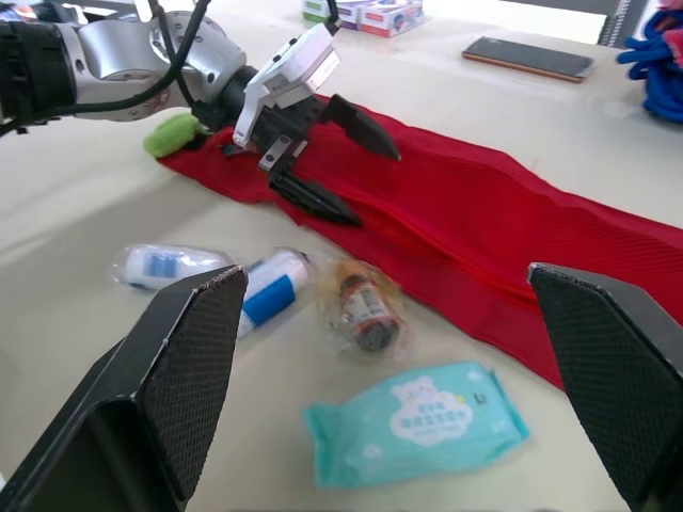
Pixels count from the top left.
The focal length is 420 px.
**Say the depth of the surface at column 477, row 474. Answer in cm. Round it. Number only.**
20

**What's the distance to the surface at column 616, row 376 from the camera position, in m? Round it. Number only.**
0.07

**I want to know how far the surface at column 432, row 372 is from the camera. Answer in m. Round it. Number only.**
0.21

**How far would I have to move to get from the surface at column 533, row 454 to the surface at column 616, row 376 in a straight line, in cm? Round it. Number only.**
16

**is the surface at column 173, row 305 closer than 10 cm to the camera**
yes

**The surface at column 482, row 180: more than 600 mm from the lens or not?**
no

